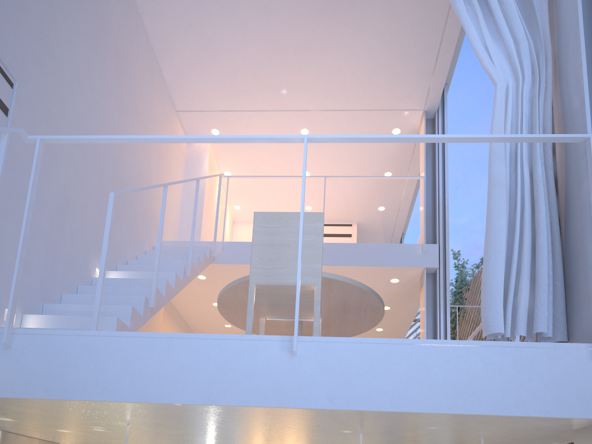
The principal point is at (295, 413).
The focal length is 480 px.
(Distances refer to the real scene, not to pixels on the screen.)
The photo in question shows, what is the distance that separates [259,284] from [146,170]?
2144mm

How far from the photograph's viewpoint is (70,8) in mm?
2018

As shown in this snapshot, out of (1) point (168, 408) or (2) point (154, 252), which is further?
(2) point (154, 252)

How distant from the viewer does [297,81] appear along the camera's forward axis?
10.2 ft

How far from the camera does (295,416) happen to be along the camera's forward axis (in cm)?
113

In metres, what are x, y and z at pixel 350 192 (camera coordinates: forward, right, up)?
(4.18, 0.47, 1.94)

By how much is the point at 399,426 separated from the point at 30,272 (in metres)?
1.53

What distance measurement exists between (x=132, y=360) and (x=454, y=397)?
717 mm

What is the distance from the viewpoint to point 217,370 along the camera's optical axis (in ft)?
3.48

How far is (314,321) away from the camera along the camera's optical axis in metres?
1.23

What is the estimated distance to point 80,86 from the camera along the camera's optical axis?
2.12 metres

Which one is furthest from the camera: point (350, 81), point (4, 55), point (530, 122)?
point (350, 81)

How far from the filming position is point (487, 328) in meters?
1.15

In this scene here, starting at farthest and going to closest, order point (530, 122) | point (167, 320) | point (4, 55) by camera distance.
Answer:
point (167, 320)
point (4, 55)
point (530, 122)

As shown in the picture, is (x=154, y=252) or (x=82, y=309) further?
(x=154, y=252)

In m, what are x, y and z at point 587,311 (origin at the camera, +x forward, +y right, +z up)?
(1.09, 0.67, 0.23)

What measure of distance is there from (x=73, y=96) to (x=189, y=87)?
140 centimetres

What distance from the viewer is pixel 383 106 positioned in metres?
3.27

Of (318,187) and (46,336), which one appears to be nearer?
(46,336)

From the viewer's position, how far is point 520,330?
45.1 inches

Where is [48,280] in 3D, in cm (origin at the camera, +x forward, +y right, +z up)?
(193, -101, 54)

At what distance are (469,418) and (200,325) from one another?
3.53 m

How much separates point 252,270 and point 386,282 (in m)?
2.22
